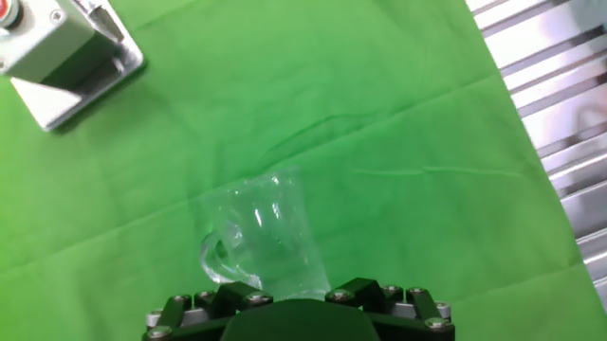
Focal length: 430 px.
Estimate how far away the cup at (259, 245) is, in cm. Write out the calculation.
Actual size ≈ 11.1 cm
Opposite edges: (201, 262), (310, 232)
Size in the image = sqrt((310 - 201)^2 + (262 - 232)^2) = 113 px
Distance = focal length * actual size / size in the image = 430 * 11.1 / 113 = 42.2 cm
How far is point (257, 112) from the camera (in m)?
0.411
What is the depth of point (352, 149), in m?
0.400
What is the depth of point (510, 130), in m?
0.379
